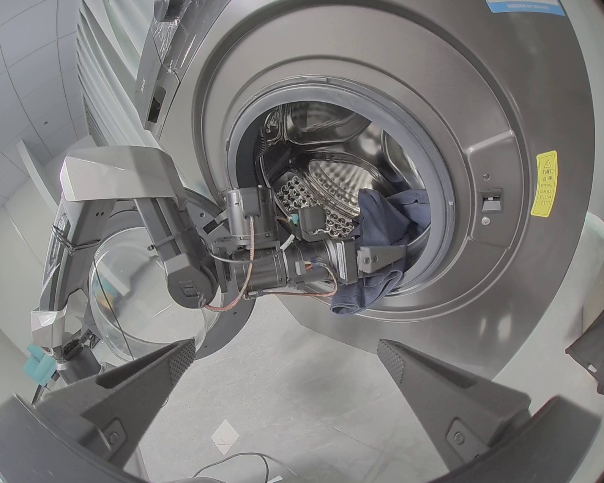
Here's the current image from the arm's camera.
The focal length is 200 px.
How far into the scene is the surface at (x=337, y=73), counting from the camera in centimetres? Say it as you would aloud.
Answer:
Thirteen centimetres.
in the picture how much farther away the surface at (x=281, y=176) is than the surface at (x=274, y=249)
Measure in centimetres. Say it as you would aloud.
Answer:
Thirty-six centimetres.
Give me the depth of the surface at (x=316, y=374). Measure in centimetres. Say it as you would aloud.
Answer:
Fifty-three centimetres.
Tell me the distance between the camera and the surface at (x=235, y=79). Measure in centimetres. Say it as you would aloud.
Answer:
Eighteen centimetres.
How far does the surface at (x=335, y=79) lie from the point of view of this shot in centimetres? Say it as you would aloud.
Answer:
Fourteen centimetres.
Depth estimate for the surface at (x=440, y=144), please. Measure in centimetres. Say it as you would aloud.
Answer:
Thirteen centimetres.
Could you tell me how far apart the surface at (x=440, y=144) and the surface at (x=274, y=249) really are in centimetres? Say it as you would aloud.
Answer:
Nineteen centimetres.
